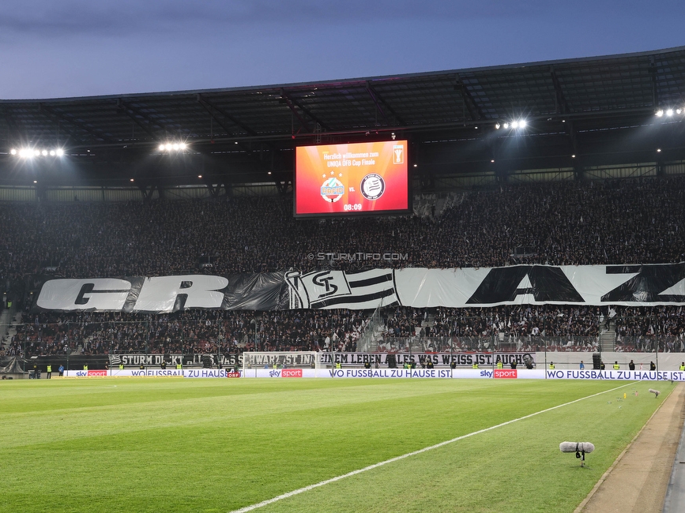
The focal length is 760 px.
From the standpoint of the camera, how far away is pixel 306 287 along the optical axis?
6045 cm

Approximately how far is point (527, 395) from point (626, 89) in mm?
29079

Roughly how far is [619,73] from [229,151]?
34.0 meters

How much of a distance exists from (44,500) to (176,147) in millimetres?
50296

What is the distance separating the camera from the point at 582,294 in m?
54.9

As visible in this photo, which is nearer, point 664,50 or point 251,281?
point 664,50

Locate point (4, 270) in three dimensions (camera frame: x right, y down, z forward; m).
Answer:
(-29.44, 1.20, 66.58)

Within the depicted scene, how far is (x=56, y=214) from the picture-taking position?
71.9 meters

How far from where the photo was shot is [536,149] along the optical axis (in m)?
64.3

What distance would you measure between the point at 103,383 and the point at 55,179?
35962 mm

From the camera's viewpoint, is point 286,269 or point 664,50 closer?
point 664,50

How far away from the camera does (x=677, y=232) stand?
5737cm

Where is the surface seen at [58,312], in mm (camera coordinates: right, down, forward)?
(-23592, 4700, 63520)

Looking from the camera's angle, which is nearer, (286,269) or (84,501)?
(84,501)

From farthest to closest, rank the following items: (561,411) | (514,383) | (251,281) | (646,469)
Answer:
(251,281), (514,383), (561,411), (646,469)

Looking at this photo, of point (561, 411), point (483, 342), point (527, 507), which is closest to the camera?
point (527, 507)

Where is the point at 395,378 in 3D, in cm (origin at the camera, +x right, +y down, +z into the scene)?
(354, 816, 5056)

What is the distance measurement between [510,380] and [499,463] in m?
35.9

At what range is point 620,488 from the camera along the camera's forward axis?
1006 cm

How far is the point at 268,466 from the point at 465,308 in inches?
1859

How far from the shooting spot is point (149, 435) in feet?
50.8

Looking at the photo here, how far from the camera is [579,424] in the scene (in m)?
18.4

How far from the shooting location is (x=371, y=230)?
65.1 m
